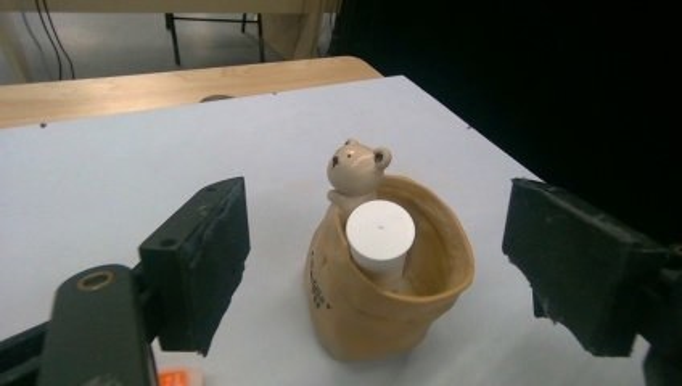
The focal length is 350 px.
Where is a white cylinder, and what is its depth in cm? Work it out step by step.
Pixel: (380, 237)
Endpoints: (367, 273), (389, 201)
Size in the image = √((389 - 367)² + (273 - 201)²) = 75 px
True size ≈ 3.1 cm
Depth = focal length · true size / size in the image = 350 · 3.1 / 75 = 14.5 cm
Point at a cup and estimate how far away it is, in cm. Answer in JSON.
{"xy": [378, 314], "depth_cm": 15.0}
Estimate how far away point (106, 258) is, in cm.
20.6
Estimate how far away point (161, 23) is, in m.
1.995
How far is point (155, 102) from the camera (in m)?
0.356
